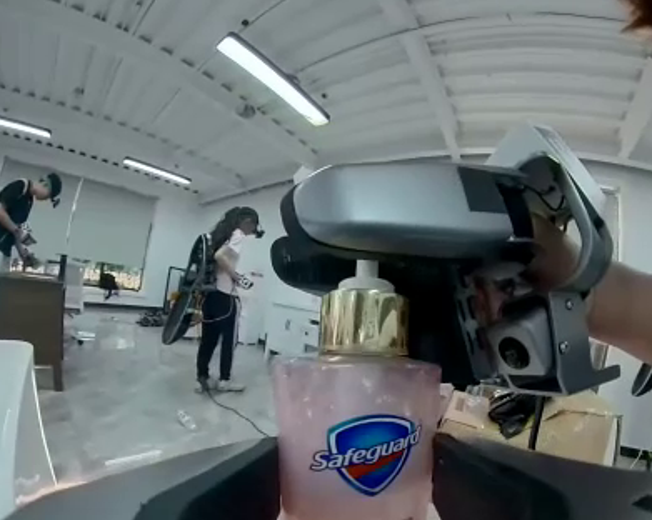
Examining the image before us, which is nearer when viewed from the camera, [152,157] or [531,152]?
[531,152]

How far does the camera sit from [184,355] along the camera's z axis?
247.8 cm

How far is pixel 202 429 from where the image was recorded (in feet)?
3.886

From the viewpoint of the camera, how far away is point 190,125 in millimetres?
3141

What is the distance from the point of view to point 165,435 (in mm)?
1037

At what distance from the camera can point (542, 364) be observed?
76mm

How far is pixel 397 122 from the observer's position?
8.157 feet

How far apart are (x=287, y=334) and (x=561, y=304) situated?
9.358 ft

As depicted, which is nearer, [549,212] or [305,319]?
[549,212]

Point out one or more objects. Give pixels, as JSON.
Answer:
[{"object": "clear pink soap bottle", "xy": [349, 515]}]

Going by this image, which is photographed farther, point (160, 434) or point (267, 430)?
point (267, 430)

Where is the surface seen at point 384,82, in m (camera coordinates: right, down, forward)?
(0.461, -1.580, 2.044)

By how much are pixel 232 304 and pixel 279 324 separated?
3.356ft

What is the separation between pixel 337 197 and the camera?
0.077 m

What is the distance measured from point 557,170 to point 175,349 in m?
3.355

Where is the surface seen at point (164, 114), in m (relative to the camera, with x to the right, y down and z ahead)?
(-2.037, -1.909, 2.874)

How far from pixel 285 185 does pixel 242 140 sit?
0.932 metres

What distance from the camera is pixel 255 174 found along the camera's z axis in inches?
174.00
